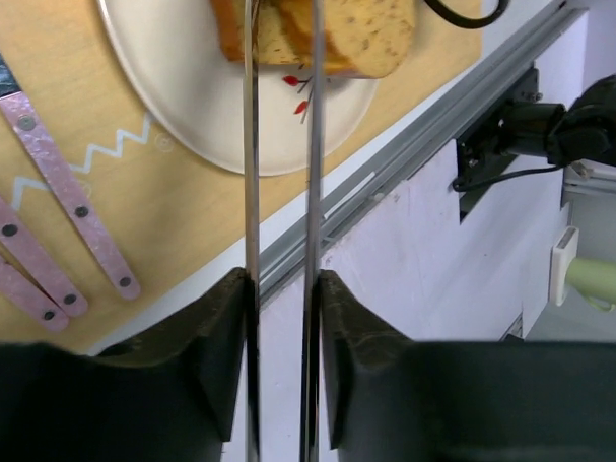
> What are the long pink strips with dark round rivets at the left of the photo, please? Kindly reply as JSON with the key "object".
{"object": "knife handles"}
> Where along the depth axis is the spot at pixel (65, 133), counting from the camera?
7.3 inches.
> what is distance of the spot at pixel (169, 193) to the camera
9.0 inches.
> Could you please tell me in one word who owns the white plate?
Unknown
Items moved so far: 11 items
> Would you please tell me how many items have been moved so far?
11 items so far
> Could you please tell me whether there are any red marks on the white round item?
Yes, there are small red marks on it.
